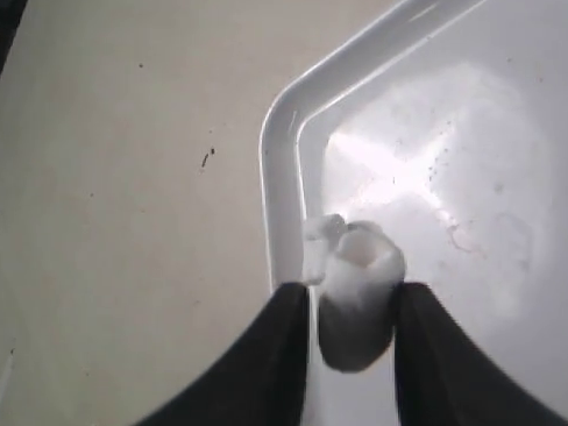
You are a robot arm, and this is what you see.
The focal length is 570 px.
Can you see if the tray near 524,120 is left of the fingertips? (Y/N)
N
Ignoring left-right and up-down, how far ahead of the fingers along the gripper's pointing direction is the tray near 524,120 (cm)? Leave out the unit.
7.5
